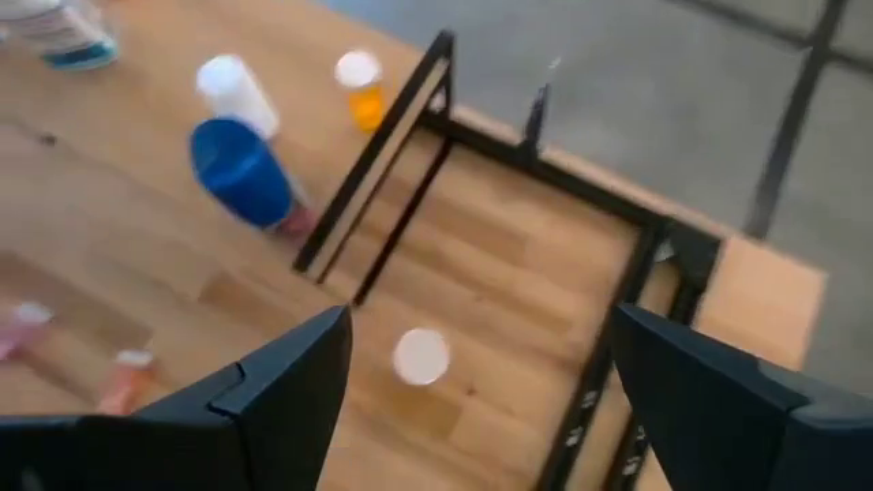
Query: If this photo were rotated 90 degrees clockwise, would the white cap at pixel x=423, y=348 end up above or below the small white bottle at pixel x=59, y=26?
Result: below
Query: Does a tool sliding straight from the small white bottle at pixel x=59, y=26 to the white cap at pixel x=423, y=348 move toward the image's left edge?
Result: no
